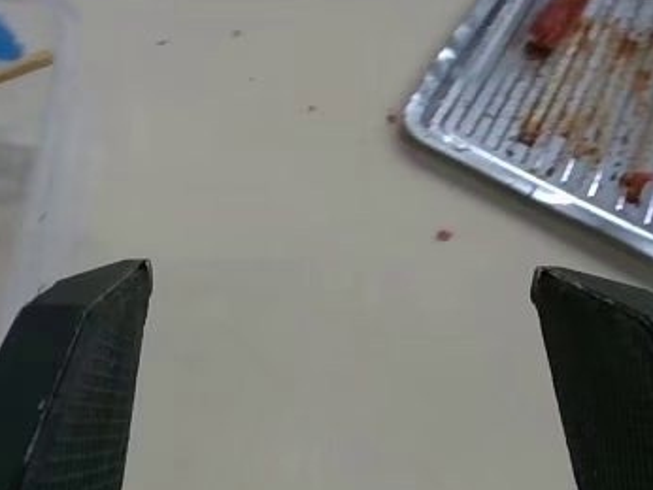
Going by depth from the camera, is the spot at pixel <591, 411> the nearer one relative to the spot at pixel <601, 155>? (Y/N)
Y
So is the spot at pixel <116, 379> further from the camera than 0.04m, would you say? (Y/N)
Y
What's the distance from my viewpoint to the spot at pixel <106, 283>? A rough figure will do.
0.09m
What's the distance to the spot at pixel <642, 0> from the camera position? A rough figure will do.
0.40m
